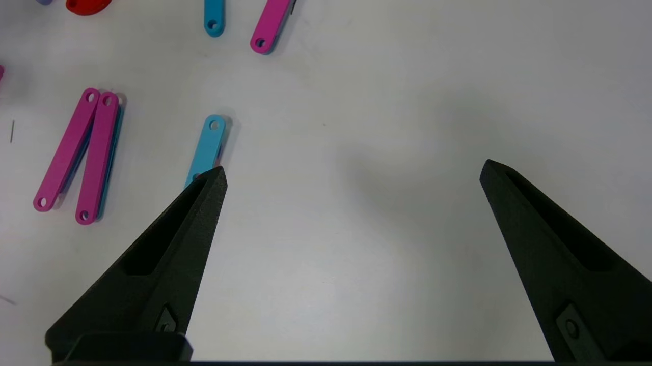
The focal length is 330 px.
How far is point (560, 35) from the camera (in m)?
0.275
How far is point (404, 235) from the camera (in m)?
0.274
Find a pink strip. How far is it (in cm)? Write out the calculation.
Pixel: (71, 144)
Edges: (40, 211), (96, 90)
Span in pixels = √((96 - 40)² + (211 - 90)²) = 133 px
Real span ≈ 12.8 cm
Distance = focal length × real span / span in pixels = 330 × 12.8 / 133 = 31.8 cm
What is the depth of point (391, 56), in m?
0.293
